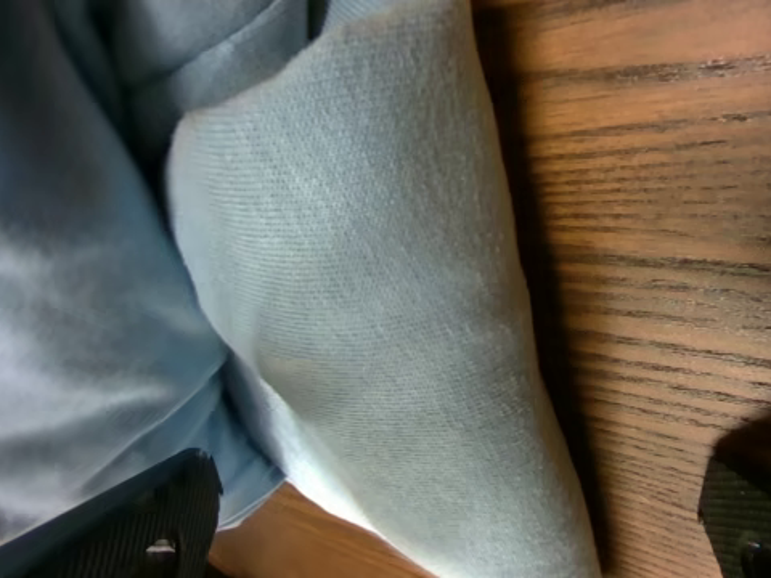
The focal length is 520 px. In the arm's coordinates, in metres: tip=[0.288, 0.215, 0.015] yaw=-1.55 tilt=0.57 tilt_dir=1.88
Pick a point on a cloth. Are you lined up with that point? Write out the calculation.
Cloth: at (281, 119)
Where the gripper would land: (474, 458)
Error right in the image ≈ -0.034 m
Error up in the image ≈ 0.060 m
Image right, in the arm's axes = (cos(yaw), sin(yaw)) = (cos(-1.55), sin(-1.55)) = (0.021, -1.000)
Image up, in the arm's axes = (-sin(yaw), cos(yaw)) = (1.000, 0.021)
Move = error right * image right + error up * image up = -0.034 * (0.021, -1.000) + 0.060 * (1.000, 0.021) = (0.059, 0.035) m
New position = tip + move = (0.288, 0.215) + (0.059, 0.035) = (0.347, 0.250) m
Length of the move = sqrt(0.059^2 + 0.035^2) = 0.069 m
Lined up (within 0.02 m)? 0.069 >= 0.02, so no
